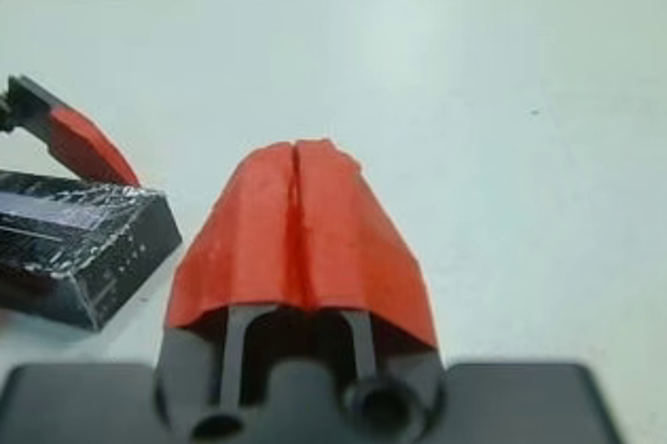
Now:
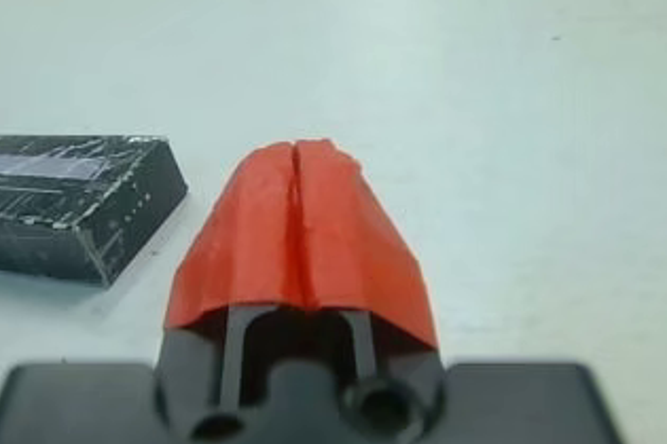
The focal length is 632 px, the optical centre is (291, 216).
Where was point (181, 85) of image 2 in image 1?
[181, 127]
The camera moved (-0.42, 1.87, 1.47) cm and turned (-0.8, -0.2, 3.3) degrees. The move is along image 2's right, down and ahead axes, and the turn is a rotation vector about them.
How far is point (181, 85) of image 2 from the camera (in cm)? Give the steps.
In image 1: (181, 127)
Lens distortion: small
Corrected for the turn = (181, 127) rotated by (0.8, 0.2, -3.3) degrees = (178, 124)
Disparity in y = 124 − 85 = 39 px
Pixels from centre = 124 − 216 = -92 px
Depth = (focal length × move down − pixels from centre × move ahead) / disparity = (632 × 1.87 − (-92) × 1.47) / 39 = (1181.84 − (-135.24)) / 39 = 1317.08 / 39 = 33.8 cm
